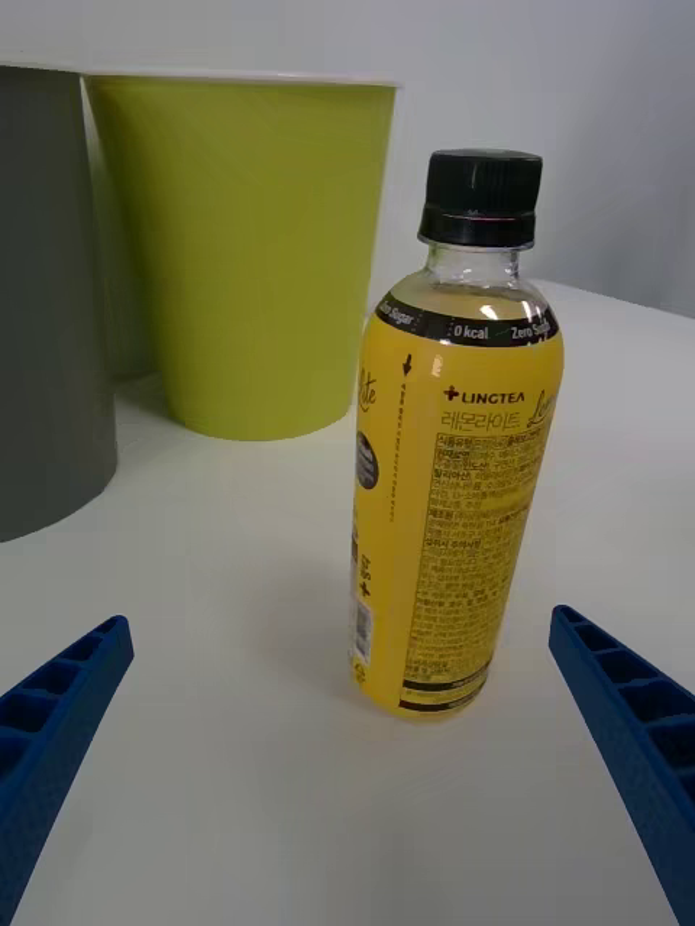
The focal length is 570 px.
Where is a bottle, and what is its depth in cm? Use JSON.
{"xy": [459, 384], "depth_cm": 15.2}
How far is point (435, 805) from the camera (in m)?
0.203
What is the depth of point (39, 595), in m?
0.288
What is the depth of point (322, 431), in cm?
43.3
